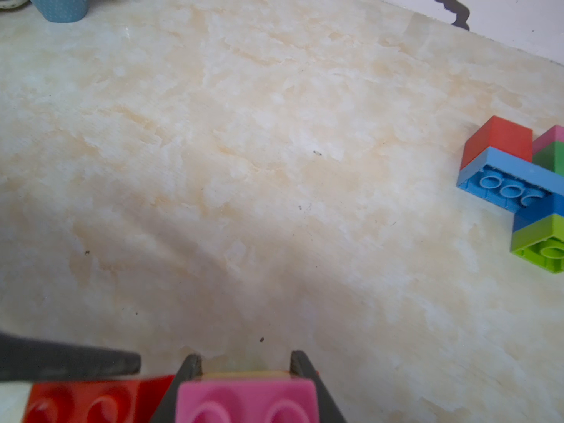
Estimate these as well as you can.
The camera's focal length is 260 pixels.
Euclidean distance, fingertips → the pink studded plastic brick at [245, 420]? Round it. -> Looks like 4 centimeters.
